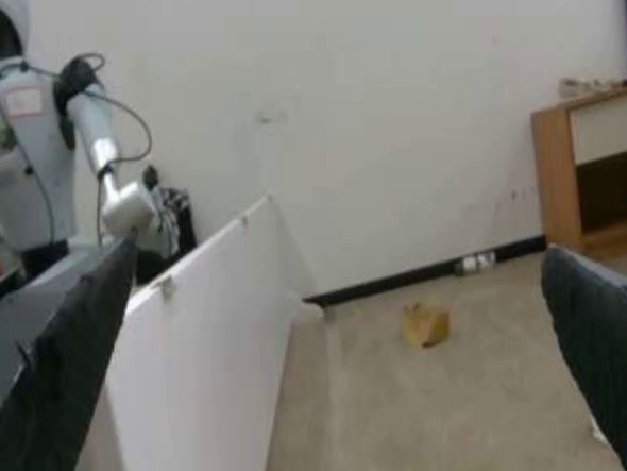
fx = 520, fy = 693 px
how far apart point x=609, y=214 and point x=295, y=114
In metres, please. Round it.
1.3 meters
Between point x=517, y=423 and point x=609, y=214, which is at greater depth?
point x=609, y=214
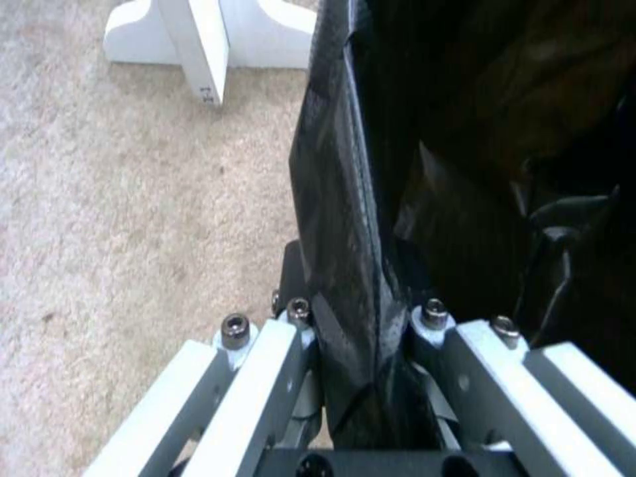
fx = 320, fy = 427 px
how far apart point x=257, y=292 and point x=81, y=414
In metres, please. Round it.
0.2 meters
Between point x=548, y=381 and point x=81, y=414, which is at greater depth?
point x=81, y=414
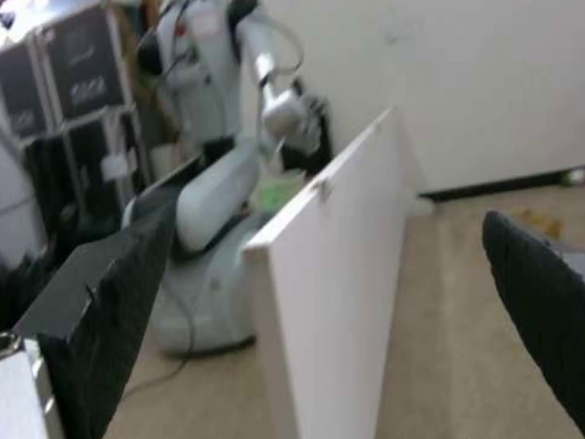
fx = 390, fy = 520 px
how far apart point x=154, y=59 and point x=134, y=87
In metres, please. Round it.
1.6 meters
Between point x=134, y=87 and point x=476, y=213, which is at greater depth?
point x=134, y=87
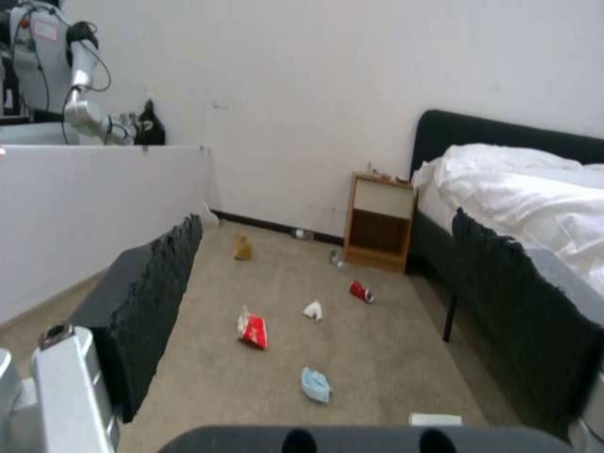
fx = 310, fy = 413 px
how far apart point x=448, y=322 and point x=280, y=214
In metres, please. Round it.
1.4 meters
Between point x=448, y=322 and point x=292, y=270, which is at greater depth?
point x=292, y=270
